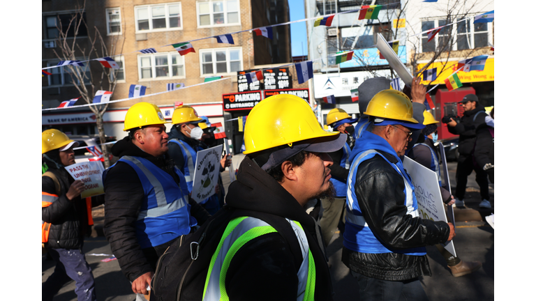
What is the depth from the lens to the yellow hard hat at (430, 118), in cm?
480.5
